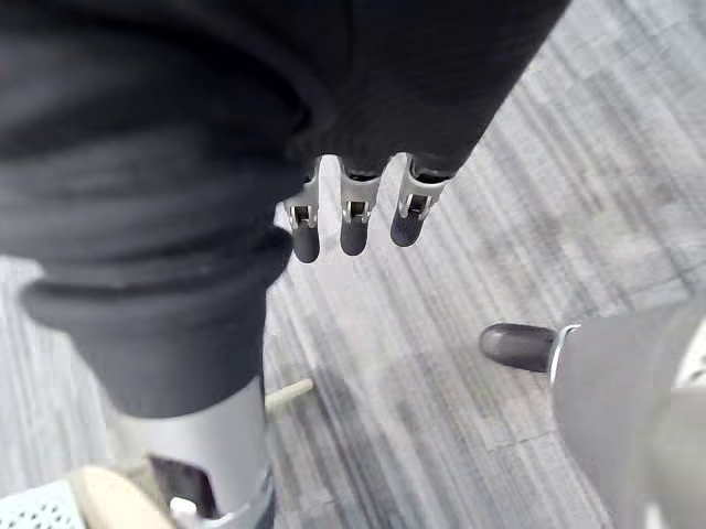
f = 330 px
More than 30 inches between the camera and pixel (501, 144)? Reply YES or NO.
NO.

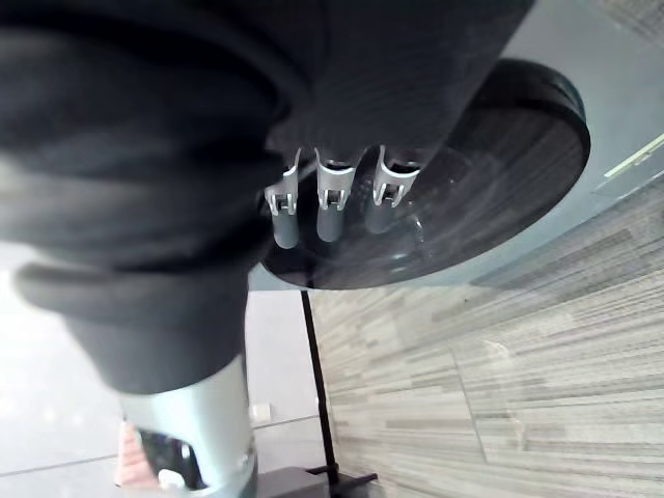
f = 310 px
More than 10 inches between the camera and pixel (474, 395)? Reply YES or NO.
YES.

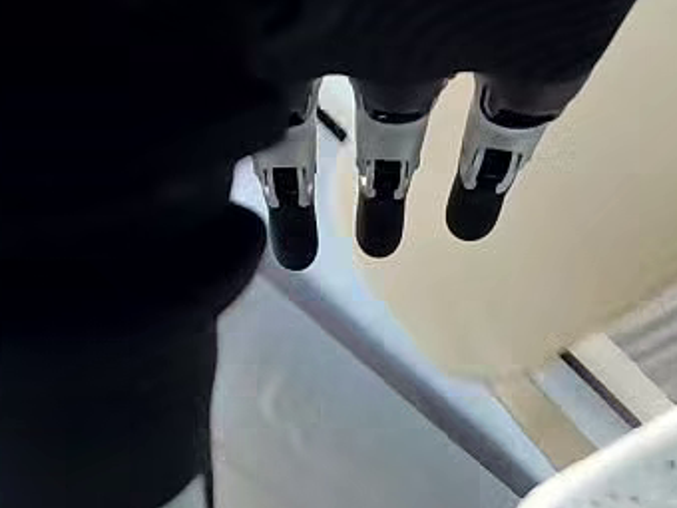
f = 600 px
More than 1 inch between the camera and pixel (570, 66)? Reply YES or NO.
YES.

